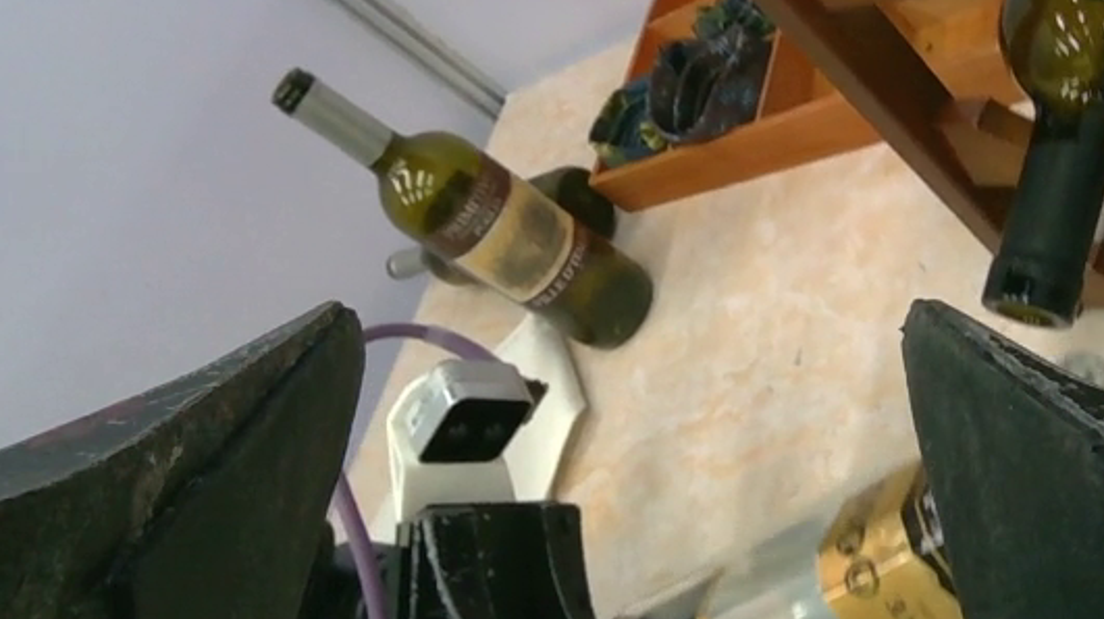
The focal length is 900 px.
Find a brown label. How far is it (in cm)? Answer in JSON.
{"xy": [512, 241], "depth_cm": 58.7}
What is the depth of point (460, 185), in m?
0.568
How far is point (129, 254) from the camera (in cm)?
78.5
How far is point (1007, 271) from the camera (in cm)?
29.3
